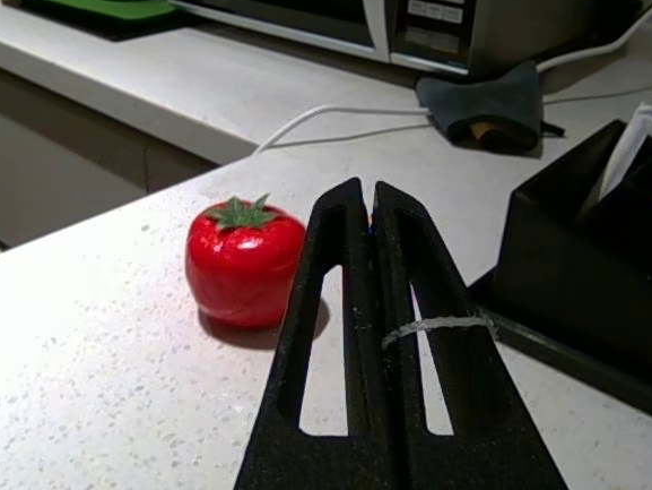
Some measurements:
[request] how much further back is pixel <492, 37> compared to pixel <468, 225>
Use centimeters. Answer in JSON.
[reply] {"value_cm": 19.9}
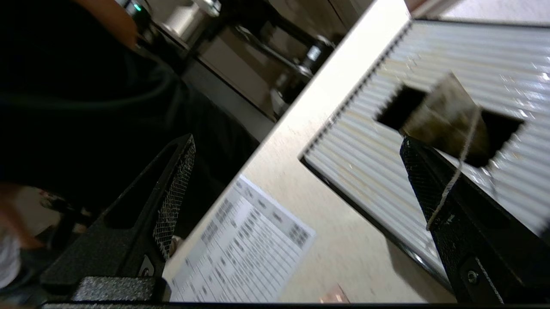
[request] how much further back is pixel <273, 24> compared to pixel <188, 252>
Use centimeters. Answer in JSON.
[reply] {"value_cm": 71.4}
